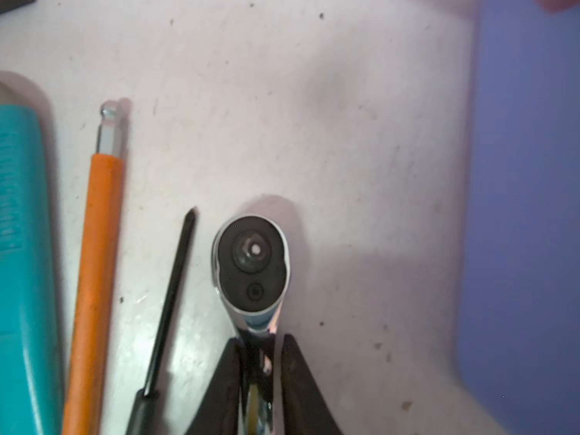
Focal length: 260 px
Measuring each object's horizontal distance from the right edge of the image, which is closer, the teal utility knife seen at [9, 232] or the ratchet wrench seen at [251, 263]?
A) the ratchet wrench B) the teal utility knife
A
If the arms must not cross, with one working from the image's left and the other from its right, which object goes to the right arm, the thin black screwdriver seen at [170, 292] or the teal utility knife seen at [9, 232]?
A) the teal utility knife B) the thin black screwdriver
B
For the shortest reach from an image edge to the thin black screwdriver seen at [170, 292], should the arm enter from the right or left edge?
A) right B) left
B
To extend this photo's scene beyond the gripper, continuing away from the orange hex key seen at [96, 271], should I add canvas on the left or right edge?
A) right B) left
A
Should someone who says the orange hex key seen at [96, 271] appears right of the gripper in the wrist camera view be corrected?
A) yes B) no
A
